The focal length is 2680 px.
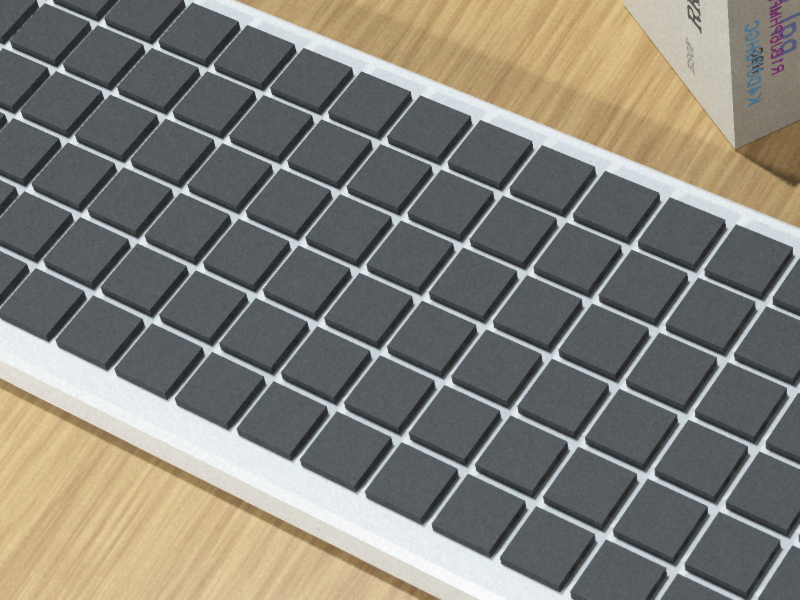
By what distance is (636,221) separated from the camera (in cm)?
67.3

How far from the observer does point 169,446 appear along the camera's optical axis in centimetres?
65.7

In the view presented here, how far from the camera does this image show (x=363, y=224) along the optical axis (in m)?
0.684

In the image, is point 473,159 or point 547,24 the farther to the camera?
point 547,24

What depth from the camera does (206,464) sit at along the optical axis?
65.2 cm

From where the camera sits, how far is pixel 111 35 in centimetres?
73.7

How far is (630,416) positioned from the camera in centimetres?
63.7

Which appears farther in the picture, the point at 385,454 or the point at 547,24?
the point at 547,24

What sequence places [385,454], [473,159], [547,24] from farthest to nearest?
[547,24] > [473,159] > [385,454]

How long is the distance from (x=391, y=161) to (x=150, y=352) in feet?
0.270

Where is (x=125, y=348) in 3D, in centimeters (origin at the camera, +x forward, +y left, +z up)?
(67.3, 6.9, -1.2)

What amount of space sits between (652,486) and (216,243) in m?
0.138

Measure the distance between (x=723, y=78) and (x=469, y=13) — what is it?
0.296 feet

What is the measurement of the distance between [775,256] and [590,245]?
0.151ft

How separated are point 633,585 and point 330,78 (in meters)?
0.179

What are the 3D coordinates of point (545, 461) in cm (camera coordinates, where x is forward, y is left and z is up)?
(63.2, -3.4, -3.8)

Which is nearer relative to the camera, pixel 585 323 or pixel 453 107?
pixel 585 323

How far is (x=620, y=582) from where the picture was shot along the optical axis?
60.9 cm

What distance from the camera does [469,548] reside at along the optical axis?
62.4cm

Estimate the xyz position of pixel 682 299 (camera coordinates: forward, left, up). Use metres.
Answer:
(0.656, -0.069, 0.000)

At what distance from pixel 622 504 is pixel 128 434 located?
0.127 metres

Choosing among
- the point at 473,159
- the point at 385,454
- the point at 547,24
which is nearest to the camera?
the point at 385,454

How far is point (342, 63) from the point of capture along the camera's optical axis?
28.46 inches
